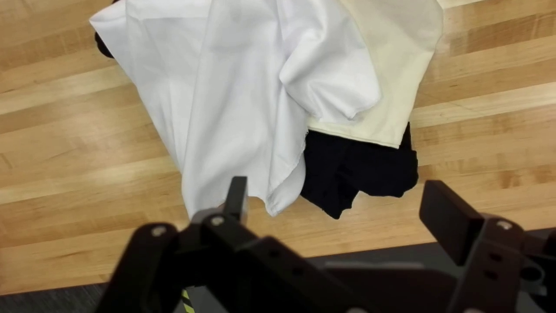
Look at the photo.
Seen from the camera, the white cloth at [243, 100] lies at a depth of 0.335 metres.
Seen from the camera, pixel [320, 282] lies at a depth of 0.078 metres.
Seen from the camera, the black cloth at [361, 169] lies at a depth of 0.376 metres.
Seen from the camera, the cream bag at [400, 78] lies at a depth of 0.346 metres.
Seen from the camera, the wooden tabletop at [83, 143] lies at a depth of 0.443 metres.
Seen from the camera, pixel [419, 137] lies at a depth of 0.403 metres.
